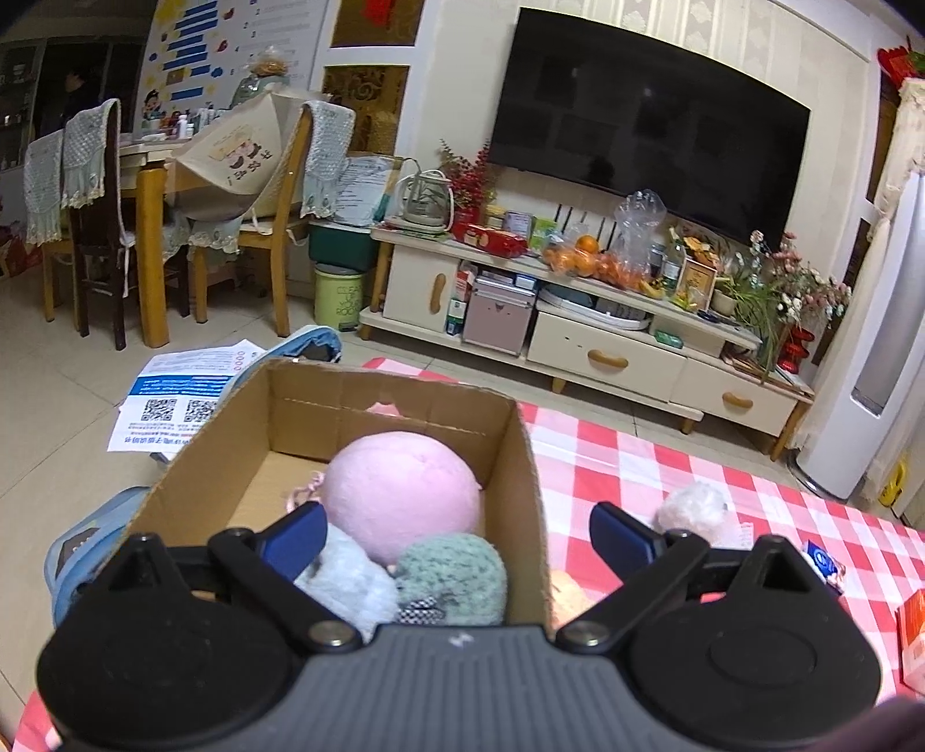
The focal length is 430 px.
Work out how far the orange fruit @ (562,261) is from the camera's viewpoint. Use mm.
1193 mm.
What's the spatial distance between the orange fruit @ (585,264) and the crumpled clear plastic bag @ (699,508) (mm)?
1017 mm.
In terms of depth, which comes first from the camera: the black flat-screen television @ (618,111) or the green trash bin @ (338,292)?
The black flat-screen television.
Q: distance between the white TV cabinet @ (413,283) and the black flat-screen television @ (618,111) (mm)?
919 mm.
